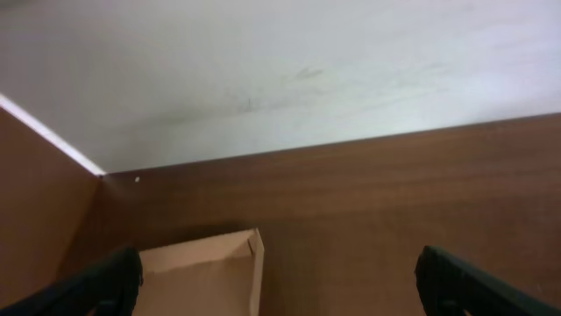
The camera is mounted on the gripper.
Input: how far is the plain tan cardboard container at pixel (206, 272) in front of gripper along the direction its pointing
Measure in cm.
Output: 26.0 centimeters
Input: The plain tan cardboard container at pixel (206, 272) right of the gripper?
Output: No
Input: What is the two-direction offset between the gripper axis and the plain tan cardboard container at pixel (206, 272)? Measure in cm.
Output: 12.1 centimeters to the left, 29.5 centimeters down
